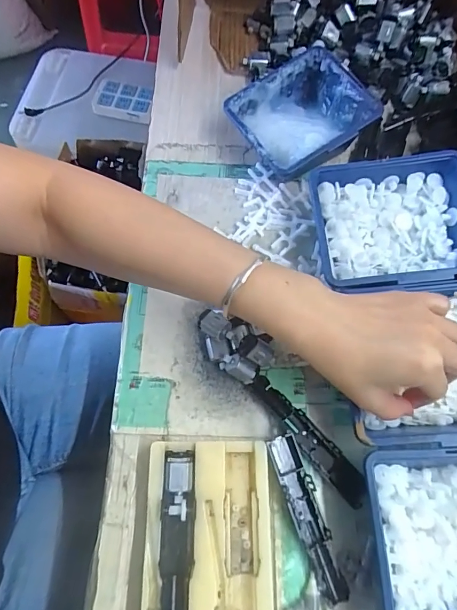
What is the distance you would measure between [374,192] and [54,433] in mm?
395

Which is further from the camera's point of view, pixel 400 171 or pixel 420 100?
pixel 420 100

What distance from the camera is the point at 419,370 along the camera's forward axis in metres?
0.237

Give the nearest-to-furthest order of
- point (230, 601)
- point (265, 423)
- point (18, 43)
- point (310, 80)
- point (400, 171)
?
point (230, 601) < point (265, 423) < point (400, 171) < point (310, 80) < point (18, 43)

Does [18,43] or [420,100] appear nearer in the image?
[420,100]

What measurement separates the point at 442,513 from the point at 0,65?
1.682m

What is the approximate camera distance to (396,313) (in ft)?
0.856

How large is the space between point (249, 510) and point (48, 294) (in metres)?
0.602

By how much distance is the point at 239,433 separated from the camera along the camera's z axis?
1.073 feet

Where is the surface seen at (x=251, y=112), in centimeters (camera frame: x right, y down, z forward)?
(2.5, -20.9, 43.1)

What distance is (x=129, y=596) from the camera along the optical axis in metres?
0.278

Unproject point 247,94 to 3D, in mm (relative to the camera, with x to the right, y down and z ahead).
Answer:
(20, -216, 408)

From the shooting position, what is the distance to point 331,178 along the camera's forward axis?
372mm

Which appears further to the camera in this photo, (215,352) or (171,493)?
(215,352)

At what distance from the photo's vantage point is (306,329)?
0.250m

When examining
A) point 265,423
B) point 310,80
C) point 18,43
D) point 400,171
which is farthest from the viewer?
point 18,43

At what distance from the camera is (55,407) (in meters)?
0.398

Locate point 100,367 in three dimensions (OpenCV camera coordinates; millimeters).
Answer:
(-132, 64, 409)

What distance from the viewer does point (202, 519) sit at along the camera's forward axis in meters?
0.288

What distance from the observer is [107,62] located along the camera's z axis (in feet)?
3.248

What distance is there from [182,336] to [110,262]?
10.7 cm

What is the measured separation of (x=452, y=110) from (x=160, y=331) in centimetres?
39.8

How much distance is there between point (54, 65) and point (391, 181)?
1036 millimetres
